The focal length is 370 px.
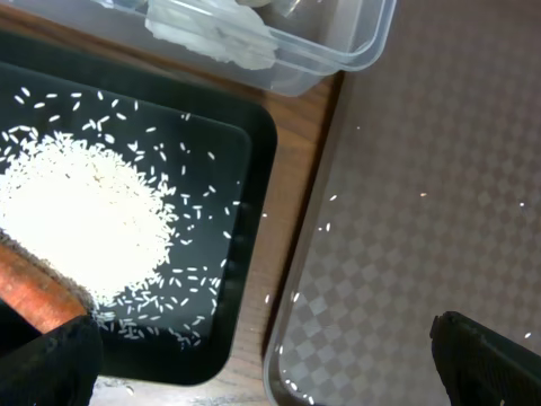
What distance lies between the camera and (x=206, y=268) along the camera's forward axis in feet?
0.882

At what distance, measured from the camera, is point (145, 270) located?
0.258 m

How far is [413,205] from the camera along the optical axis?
30.8cm

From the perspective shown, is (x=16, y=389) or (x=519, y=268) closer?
(x=16, y=389)

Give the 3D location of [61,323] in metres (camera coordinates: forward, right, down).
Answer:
(0.224, -0.130, 0.075)

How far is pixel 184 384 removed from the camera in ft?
0.742

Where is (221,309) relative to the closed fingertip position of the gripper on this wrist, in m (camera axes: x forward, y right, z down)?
(0.171, -0.033, 0.044)

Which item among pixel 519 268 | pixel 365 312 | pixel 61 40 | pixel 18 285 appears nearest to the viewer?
pixel 18 285

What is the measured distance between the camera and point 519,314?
1.088 ft

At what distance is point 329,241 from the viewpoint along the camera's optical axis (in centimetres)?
29.1

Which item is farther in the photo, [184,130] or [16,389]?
[184,130]

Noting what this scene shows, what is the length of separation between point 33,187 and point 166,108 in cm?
10.4

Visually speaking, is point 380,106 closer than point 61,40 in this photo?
No

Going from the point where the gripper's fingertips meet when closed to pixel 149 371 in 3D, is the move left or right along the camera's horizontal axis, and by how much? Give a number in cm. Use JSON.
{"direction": "left", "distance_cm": 7.6}

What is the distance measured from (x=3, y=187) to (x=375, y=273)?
27.9 centimetres

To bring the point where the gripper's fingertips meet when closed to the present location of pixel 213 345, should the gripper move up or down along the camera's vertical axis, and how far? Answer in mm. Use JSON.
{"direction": "down", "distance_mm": 67}

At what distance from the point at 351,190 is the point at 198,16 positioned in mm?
170

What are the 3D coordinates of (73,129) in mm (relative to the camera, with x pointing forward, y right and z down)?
(249, -135, -51)

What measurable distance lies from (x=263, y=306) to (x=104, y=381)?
123 millimetres

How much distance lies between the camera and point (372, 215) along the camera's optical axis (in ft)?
0.983

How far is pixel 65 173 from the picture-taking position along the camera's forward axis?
0.247 meters

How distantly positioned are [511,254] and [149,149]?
1.058ft

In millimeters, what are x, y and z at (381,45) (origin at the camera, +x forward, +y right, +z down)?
(194, 59, -83)

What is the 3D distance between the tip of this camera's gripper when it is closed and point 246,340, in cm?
19.6

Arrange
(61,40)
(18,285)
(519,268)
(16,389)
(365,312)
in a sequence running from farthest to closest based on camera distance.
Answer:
(519,268) → (365,312) → (61,40) → (18,285) → (16,389)

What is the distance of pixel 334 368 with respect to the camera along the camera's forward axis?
291 millimetres

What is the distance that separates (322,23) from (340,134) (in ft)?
0.288
